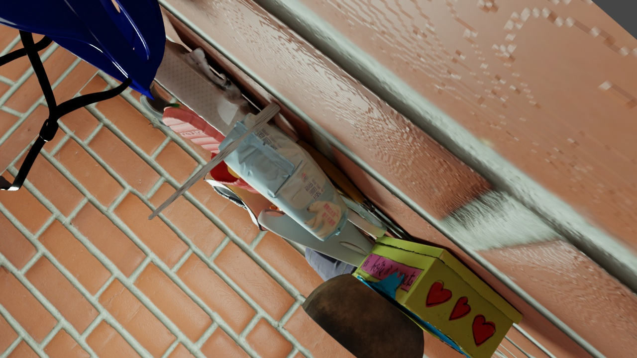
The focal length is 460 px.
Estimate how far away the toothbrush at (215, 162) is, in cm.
48.7
